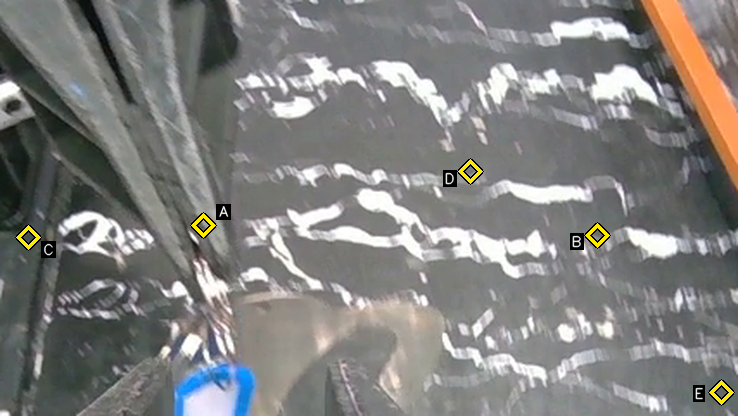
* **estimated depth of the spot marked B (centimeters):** 45.2
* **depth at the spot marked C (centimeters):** 41.6
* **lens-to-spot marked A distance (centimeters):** 15.7
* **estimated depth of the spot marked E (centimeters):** 40.1
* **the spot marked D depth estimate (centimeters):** 47.3
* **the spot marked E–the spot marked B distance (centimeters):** 10.7
